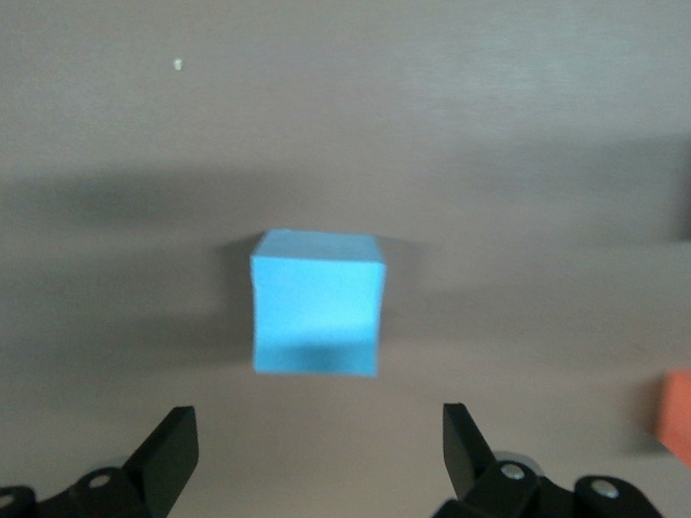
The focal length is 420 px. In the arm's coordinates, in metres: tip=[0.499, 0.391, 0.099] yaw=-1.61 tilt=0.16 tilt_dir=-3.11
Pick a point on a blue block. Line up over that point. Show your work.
Blue block: pixel (317, 281)
Going straight down, the gripper lands at: (323, 368)
Error right in the picture ≈ -0.002 m
Error up in the picture ≈ 0.043 m
Picture right, in the arm's axes = (cos(yaw), sin(yaw)) = (cos(-1.61), sin(-1.61)) = (-0.039, -0.999)
Picture up, in the arm's axes = (-sin(yaw), cos(yaw)) = (0.999, -0.039)
Move = error right × picture right + error up × picture up = -0.002 × (-0.039, -0.999) + 0.043 × (0.999, -0.039) = (0.043, 0.000) m
Goal = tip + move = (0.499, 0.391) + (0.043, 0.000) = (0.542, 0.391) m
Length of the move = √(0.043² + 0.000²) = 0.043 m
Lined up to begin with (within 0.02 m)? 0.043 ≥ 0.02, so no
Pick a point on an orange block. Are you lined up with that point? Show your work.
Orange block: pixel (673, 432)
Going straight down, the gripper lands at: (323, 368)
Error right in the picture ≈ 0.231 m
Error up in the picture ≈ -0.087 m
Picture right, in the arm's axes = (cos(yaw), sin(yaw)) = (cos(-1.61), sin(-1.61)) = (-0.039, -0.999)
Picture up, in the arm's axes = (-sin(yaw), cos(yaw)) = (0.999, -0.039)
Move = error right × picture right + error up × picture up = 0.231 × (-0.039, -0.999) + (-0.087) × (0.999, -0.039) = (-0.096, -0.227) m
Goal = tip + move = (0.499, 0.391) + (-0.096, -0.227) = (0.403, 0.164) m
Length of the move = √((-0.096)² + (-0.227)²) = 0.246 m
Lined up (within 0.02 m)? 0.246 ≥ 0.02, so no
